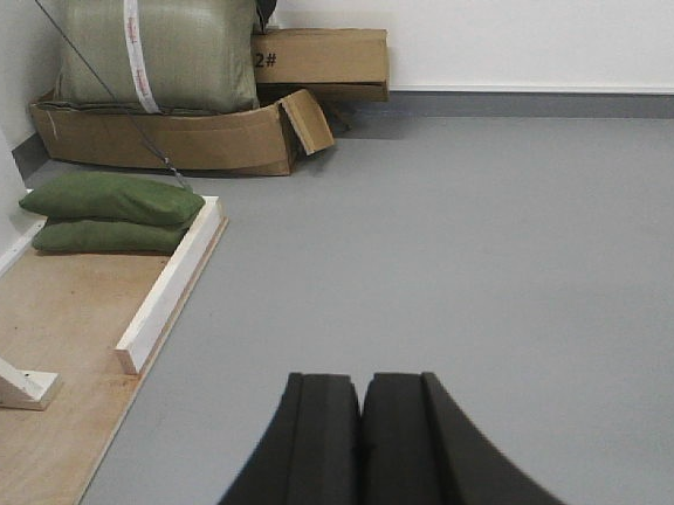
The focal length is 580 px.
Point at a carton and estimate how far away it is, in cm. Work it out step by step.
Location: (253, 143)
Opposite edges: (41, 136), (330, 132)
Size in the image = √((330 − 41)² + (136 − 132)²) = 289 px
Physical size ≈ 105.1 cm
Depth = focal length × physical size ÷ size in the image = 580 × 105.1 ÷ 289 = 210.9 cm
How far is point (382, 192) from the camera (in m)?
2.01
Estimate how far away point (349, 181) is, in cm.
207.4
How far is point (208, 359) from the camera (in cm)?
138.4
